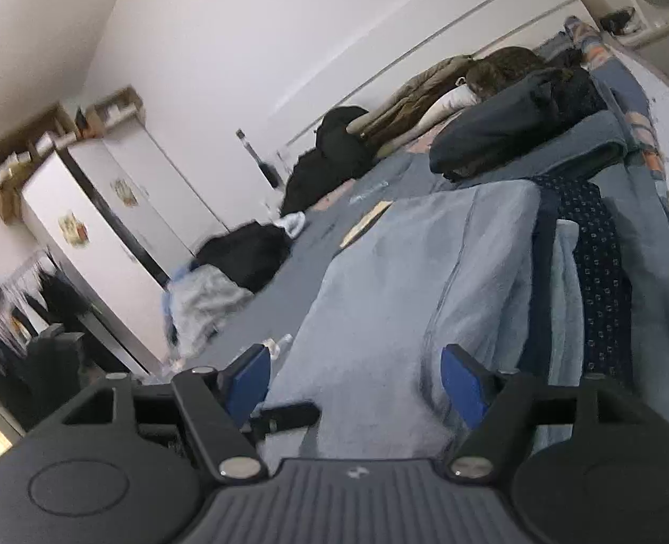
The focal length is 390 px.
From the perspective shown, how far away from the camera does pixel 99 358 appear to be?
2.19 metres

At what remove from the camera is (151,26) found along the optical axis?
2.04m

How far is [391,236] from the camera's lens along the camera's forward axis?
310mm

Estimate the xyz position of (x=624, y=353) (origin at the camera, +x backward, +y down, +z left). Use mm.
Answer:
(-204, 56, -188)

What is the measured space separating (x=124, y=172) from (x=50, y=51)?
1.11 meters

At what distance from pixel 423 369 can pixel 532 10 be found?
5.080 ft

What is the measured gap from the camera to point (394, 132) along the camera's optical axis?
4.732 feet

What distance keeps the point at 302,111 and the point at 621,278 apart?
1926 mm

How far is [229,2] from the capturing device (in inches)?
67.94

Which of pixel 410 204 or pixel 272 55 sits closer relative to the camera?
pixel 410 204

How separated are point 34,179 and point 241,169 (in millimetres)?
1451

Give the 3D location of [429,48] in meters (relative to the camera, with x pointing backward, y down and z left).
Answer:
(-1.419, -0.921, -0.382)

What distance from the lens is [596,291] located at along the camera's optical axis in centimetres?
23.5

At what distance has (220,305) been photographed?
3.736 feet

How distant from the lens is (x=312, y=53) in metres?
1.75

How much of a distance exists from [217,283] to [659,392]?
1.12 m

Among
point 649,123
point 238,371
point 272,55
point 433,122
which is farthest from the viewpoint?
point 272,55

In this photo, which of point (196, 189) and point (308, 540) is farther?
point (196, 189)

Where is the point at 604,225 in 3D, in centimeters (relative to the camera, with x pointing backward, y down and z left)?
(-27.9, -3.8, -22.9)

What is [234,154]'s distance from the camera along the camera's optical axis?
246.9 cm

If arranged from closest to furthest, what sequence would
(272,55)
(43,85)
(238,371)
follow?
(238,371), (272,55), (43,85)

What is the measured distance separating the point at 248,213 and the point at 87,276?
4.008 ft

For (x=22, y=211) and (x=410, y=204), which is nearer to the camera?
(x=410, y=204)
